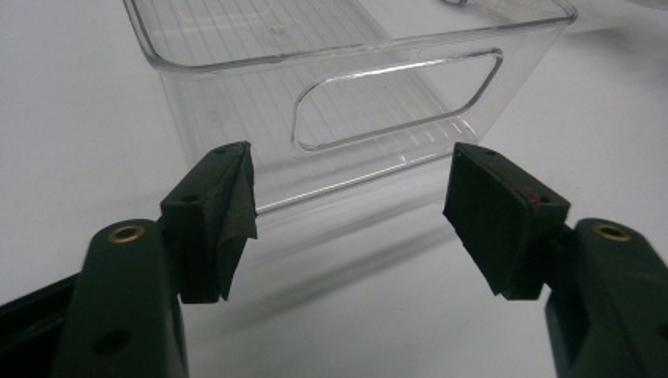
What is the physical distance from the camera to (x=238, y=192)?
9.4 centimetres

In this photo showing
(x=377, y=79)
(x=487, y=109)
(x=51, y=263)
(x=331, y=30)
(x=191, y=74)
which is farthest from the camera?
(x=331, y=30)

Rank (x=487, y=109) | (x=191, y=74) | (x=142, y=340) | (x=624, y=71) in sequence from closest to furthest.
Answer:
(x=142, y=340) → (x=191, y=74) → (x=487, y=109) → (x=624, y=71)

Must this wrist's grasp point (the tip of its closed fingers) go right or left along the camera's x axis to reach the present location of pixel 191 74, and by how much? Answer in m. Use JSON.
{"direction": "left", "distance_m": 0.038}

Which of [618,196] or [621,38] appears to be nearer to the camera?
[618,196]

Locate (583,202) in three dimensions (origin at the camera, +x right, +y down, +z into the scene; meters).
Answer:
(0.139, 0.007, 0.189)

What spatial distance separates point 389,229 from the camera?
161mm

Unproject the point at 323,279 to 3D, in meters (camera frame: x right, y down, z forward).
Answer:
(-0.004, 0.037, 0.142)

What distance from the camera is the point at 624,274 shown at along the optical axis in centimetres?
6.1

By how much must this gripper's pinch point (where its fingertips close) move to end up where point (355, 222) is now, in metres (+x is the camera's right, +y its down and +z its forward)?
(0.005, 0.020, 0.052)

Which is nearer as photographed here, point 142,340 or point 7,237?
point 142,340

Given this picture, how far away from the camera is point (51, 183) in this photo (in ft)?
0.473

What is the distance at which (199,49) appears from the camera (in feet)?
0.678

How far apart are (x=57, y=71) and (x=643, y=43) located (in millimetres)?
463

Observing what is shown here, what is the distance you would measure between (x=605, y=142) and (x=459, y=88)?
0.333 feet

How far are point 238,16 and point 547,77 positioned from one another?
229mm

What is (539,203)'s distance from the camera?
0.074m

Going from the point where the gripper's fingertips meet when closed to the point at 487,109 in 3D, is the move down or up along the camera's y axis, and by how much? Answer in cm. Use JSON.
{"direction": "up", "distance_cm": 3.7}

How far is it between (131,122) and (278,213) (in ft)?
0.290

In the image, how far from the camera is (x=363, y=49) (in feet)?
0.327

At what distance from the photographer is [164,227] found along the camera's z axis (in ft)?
0.245

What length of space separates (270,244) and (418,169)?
0.088 meters

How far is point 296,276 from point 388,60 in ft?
0.295

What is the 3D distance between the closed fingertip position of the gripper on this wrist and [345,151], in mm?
73

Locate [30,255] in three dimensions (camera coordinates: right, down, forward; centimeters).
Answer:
(-11.3, 2.5, 12.7)

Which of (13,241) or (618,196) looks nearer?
(13,241)

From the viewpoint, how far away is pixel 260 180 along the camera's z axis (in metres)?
0.162
